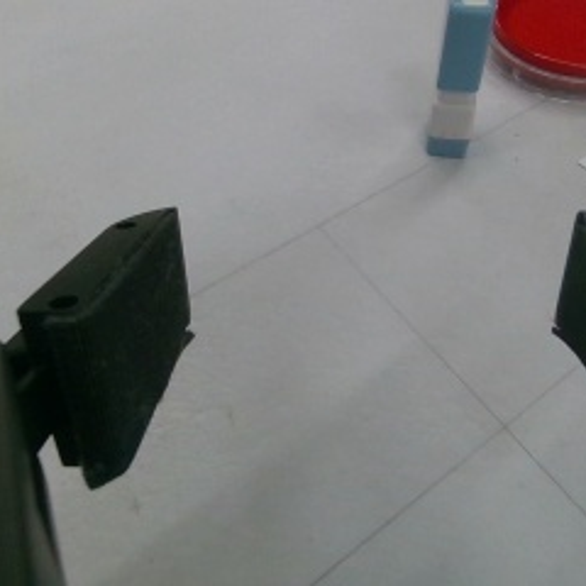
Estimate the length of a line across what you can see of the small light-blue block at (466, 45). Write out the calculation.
Actual size ≈ 1.4 cm
Endpoints: (445, 42), (486, 48)
Apparent size = sqrt((486 - 445)^2 + (48 - 42)^2) = 41 px
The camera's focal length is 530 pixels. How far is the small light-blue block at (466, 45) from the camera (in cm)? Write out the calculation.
Distance = focal length * actual size / apparent size = 530 * 1.4 / 41 = 18.1 cm
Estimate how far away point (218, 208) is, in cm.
19.5
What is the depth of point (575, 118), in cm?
22.1
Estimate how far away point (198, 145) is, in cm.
21.3
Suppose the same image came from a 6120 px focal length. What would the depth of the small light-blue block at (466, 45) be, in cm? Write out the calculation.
Distance = focal length * actual size / apparent size = 6120 * 1.4 / 41 = 209.0 cm
